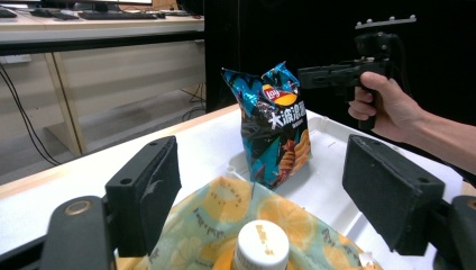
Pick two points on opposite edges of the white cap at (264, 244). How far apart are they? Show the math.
Actual size ≈ 2.9 cm
Edge pixels: (237, 244), (289, 244)
Apparent size = 289 - 237 = 52 px
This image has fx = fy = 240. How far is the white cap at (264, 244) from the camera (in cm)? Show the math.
Distance from the camera = focal length × actual size / apparent size = 240 × 2.9 / 52 = 13.4 cm
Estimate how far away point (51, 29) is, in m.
1.102
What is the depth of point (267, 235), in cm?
13.9
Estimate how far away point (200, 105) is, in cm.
226.6
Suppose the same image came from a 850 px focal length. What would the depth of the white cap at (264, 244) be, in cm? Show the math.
Distance from the camera = focal length × actual size / apparent size = 850 × 2.9 / 52 = 47.4 cm
